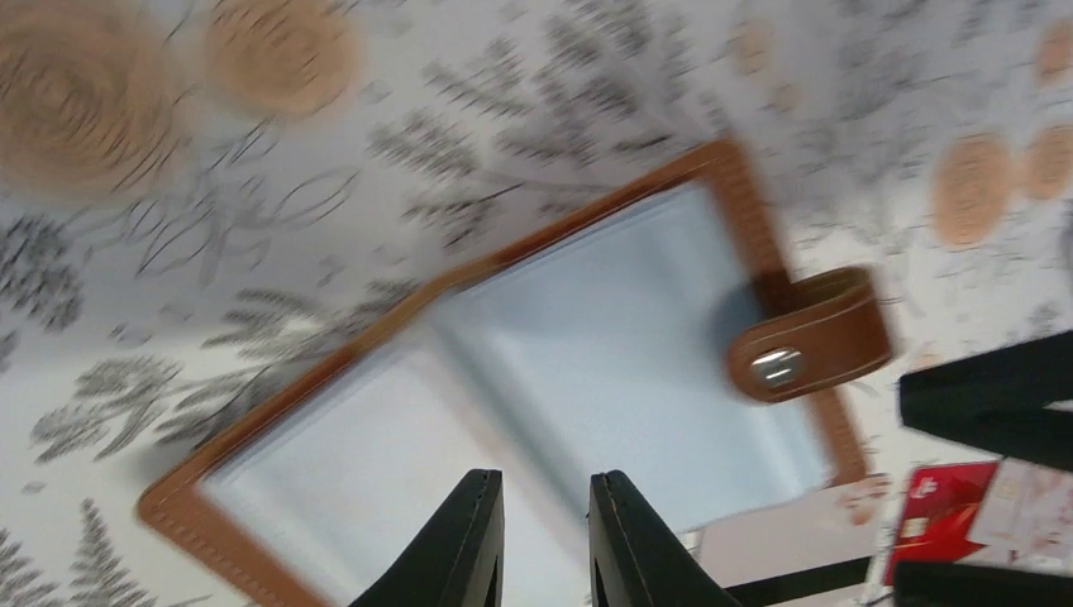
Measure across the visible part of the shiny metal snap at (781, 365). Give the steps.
Real span ≈ 1.0 cm
Opposite edges: (757, 378), (801, 356)
Span in pixels = √((801 − 757)² + (378 − 356)²) = 49 px
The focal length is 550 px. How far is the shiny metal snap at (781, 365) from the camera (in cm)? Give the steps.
Distance from the camera = focal length × real span ÷ span in pixels = 550 × 1.0 ÷ 49 = 11.2 cm
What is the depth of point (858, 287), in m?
0.117
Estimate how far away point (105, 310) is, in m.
0.115
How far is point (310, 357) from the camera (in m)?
0.131
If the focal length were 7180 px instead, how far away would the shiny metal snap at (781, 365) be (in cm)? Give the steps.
Distance from the camera = focal length × real span ÷ span in pixels = 7180 × 1.0 ÷ 49 = 146.5 cm
